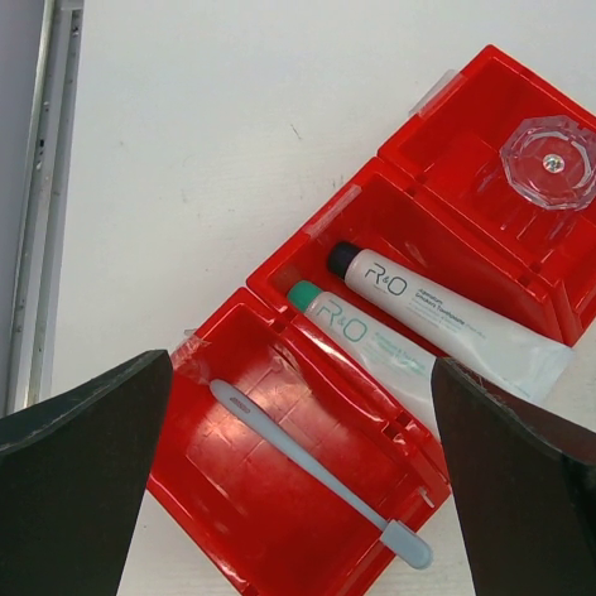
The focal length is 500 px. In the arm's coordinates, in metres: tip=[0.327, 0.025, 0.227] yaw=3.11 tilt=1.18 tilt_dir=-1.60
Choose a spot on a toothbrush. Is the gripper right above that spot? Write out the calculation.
Toothbrush: at (398, 537)
Going straight down, the gripper lands at: (318, 420)
Error right in the image ≈ 0.046 m
Error up in the image ≈ -0.068 m
Image right, in the arm's axes = (cos(yaw), sin(yaw)) = (cos(3.11), sin(3.11)) = (-1.000, 0.032)
Image up, in the arm's axes = (-sin(yaw), cos(yaw)) = (-0.032, -1.000)
Move = error right · image right + error up · image up = 0.046 · (-1.000, 0.032) + (-0.068) · (-0.032, -1.000) = (-0.044, 0.069) m
Goal = tip + move = (0.327, 0.025) + (-0.044, 0.069) = (0.283, 0.094) m
Distance to move = √((-0.044)² + 0.069²) = 0.082 m
Lined up (within 0.02 m)? 0.082 ≥ 0.02, so no
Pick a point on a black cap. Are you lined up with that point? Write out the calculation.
Black cap: at (341, 255)
Going straight down, the gripper lands at: (318, 420)
Error right in the image ≈ 0.017 m
Error up in the image ≈ 0.111 m
Image right, in the arm's axes = (cos(yaw), sin(yaw)) = (cos(3.11), sin(3.11)) = (-1.000, 0.032)
Image up, in the arm's axes = (-sin(yaw), cos(yaw)) = (-0.032, -1.000)
Move = error right · image right + error up · image up = 0.017 · (-1.000, 0.032) + 0.111 · (-0.032, -1.000) = (-0.021, -0.110) m
Goal = tip + move = (0.327, 0.025) + (-0.021, -0.110) = (0.306, -0.085) m
Distance to move = √((-0.021)² + (-0.110)²) = 0.112 m
Lined up (within 0.02 m)? 0.112 ≥ 0.02, so no
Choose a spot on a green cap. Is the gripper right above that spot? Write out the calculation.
Green cap: at (306, 291)
Going straight down, the gripper lands at: (318, 420)
Error right in the image ≈ -0.009 m
Error up in the image ≈ 0.086 m
Image right, in the arm's axes = (cos(yaw), sin(yaw)) = (cos(3.11), sin(3.11)) = (-1.000, 0.032)
Image up, in the arm's axes = (-sin(yaw), cos(yaw)) = (-0.032, -1.000)
Move = error right · image right + error up · image up = -0.009 · (-1.000, 0.032) + 0.086 · (-0.032, -1.000) = (0.006, -0.086) m
Goal = tip + move = (0.327, 0.025) + (0.006, -0.086) = (0.333, -0.061) m
Distance to move = √(0.006² + (-0.086)²) = 0.086 m
Lined up (within 0.02 m)? 0.086 ≥ 0.02, so no
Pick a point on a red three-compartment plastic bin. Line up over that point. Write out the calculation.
Red three-compartment plastic bin: at (435, 205)
Going straight down, the gripper lands at: (318, 420)
Error right in the image ≈ 0.074 m
Error up in the image ≈ 0.125 m
Image right, in the arm's axes = (cos(yaw), sin(yaw)) = (cos(3.11), sin(3.11)) = (-1.000, 0.032)
Image up, in the arm's axes = (-sin(yaw), cos(yaw)) = (-0.032, -1.000)
Move = error right · image right + error up · image up = 0.074 · (-1.000, 0.032) + 0.125 · (-0.032, -1.000) = (-0.078, -0.123) m
Goal = tip + move = (0.327, 0.025) + (-0.078, -0.123) = (0.249, -0.098) m
Distance to move = √((-0.078)² + (-0.123)²) = 0.146 m
Lined up already (within 0.02 m)? 0.146 ≥ 0.02, so no
